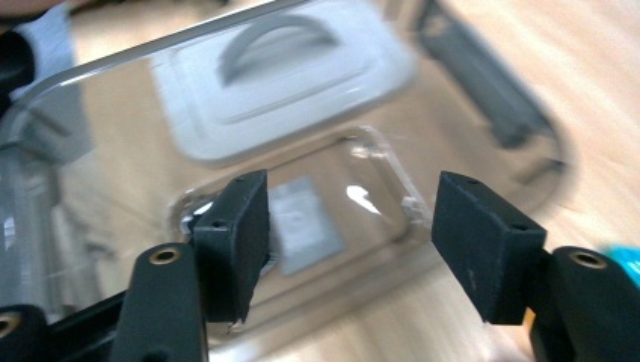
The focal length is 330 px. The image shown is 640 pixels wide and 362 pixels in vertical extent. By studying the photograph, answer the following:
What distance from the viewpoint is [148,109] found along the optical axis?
0.314 m

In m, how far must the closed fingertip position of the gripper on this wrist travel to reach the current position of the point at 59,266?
0.137

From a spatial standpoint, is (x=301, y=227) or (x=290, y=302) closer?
(x=290, y=302)

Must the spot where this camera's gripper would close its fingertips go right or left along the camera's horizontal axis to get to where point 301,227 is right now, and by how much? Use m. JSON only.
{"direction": "left", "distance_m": 0.023}

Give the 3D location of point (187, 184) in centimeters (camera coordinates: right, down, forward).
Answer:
(-11.3, 0.4, 28.1)

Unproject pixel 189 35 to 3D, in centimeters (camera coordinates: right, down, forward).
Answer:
(-7.2, -8.0, 18.0)

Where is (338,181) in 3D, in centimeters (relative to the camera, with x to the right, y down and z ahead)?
(1.6, 0.1, 27.7)

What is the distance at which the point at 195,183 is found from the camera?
28.1 centimetres

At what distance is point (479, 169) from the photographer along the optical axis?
28.2 cm

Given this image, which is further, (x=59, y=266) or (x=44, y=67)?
(x=44, y=67)

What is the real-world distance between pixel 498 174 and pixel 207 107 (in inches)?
10.53

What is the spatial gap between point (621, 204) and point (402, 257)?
188mm

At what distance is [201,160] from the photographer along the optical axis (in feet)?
0.935

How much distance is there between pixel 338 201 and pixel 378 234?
0.135 feet

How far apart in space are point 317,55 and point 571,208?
0.264m

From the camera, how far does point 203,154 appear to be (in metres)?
0.286

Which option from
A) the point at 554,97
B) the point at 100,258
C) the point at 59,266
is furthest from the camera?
the point at 554,97

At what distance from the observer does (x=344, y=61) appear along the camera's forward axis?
1.076 feet

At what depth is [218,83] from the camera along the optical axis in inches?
12.54

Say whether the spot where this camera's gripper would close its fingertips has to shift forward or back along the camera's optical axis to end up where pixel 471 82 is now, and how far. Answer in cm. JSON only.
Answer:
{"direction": "forward", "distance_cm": 6.3}

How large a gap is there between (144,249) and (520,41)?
41.3 cm

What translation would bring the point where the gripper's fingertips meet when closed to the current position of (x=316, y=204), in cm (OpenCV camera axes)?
(-1.1, 1.3, 15.6)

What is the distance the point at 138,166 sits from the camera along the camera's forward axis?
289 millimetres

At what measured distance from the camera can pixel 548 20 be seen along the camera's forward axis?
1.166ft

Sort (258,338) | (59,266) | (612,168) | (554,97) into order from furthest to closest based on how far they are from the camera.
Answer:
(554,97)
(612,168)
(258,338)
(59,266)

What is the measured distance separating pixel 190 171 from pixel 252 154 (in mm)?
56

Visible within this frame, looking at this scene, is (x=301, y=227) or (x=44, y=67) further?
(x=44, y=67)
